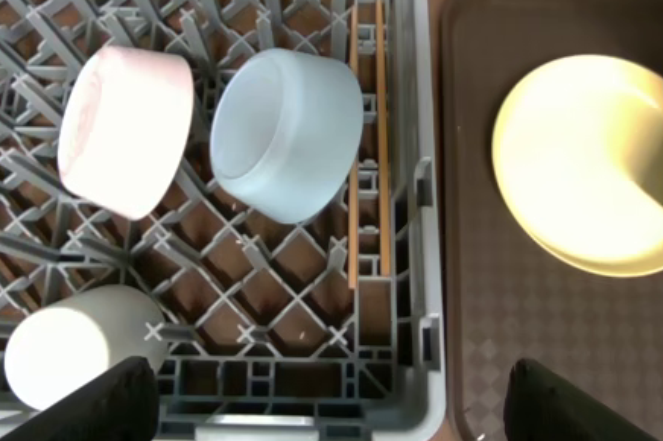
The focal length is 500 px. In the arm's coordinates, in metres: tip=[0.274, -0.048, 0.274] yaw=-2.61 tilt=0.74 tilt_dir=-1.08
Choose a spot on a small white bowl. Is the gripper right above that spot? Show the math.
Small white bowl: at (126, 122)
Going straight down, the gripper lands at: (309, 365)
Gap right in the image ≈ -0.109 m
Gap up in the image ≈ 0.137 m
Image right, in the arm's axes = (cos(yaw), sin(yaw)) = (cos(-2.61), sin(-2.61)) = (-0.862, -0.507)
Image up, in the arm's axes = (-sin(yaw), cos(yaw)) = (0.507, -0.862)
Move = gap right × image right + gap up × image up = -0.109 × (-0.862, -0.507) + 0.137 × (0.507, -0.862) = (0.163, -0.063) m
Target = tip + move = (0.274, -0.048) + (0.163, -0.063) = (0.437, -0.111) m
Length of the move = √(0.163² + (-0.063)²) = 0.175 m
Lined up (within 0.02 m)? 0.175 ≥ 0.02, so no
